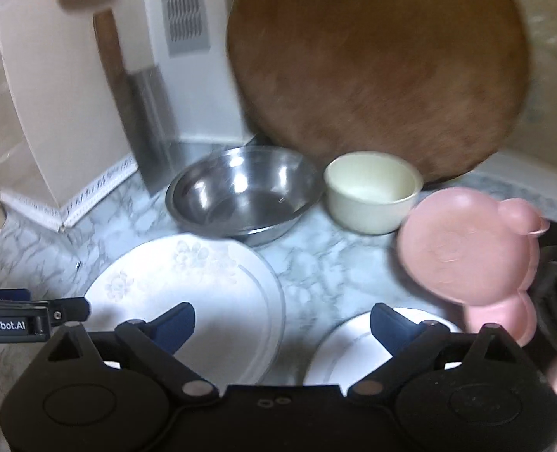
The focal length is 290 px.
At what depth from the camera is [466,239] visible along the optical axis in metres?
0.299

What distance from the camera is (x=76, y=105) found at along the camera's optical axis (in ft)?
0.946

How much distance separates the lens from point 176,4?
311 millimetres

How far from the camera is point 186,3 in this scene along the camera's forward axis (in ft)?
1.010

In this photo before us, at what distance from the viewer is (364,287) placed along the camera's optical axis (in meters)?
0.275

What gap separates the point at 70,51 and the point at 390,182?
0.462 metres

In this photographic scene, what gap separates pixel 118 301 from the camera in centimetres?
26.4

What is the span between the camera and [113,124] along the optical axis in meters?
0.356

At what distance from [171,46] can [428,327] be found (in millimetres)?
472

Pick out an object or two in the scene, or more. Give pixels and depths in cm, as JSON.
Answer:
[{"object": "steel bowl", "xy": [243, 195], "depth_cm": 40.9}, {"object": "small white plate", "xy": [352, 346], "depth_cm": 22.1}]

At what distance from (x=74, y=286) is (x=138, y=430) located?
35.8 cm

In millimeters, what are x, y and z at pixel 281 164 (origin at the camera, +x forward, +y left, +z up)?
(390, -4, 84)

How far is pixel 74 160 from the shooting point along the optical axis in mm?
310

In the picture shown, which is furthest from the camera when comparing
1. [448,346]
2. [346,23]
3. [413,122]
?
[413,122]

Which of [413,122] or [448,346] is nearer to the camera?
[448,346]

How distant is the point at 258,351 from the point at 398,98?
316mm

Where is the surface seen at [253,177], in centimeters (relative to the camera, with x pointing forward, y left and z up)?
(40.5, 3.6, 6.9)

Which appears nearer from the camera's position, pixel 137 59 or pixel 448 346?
pixel 448 346
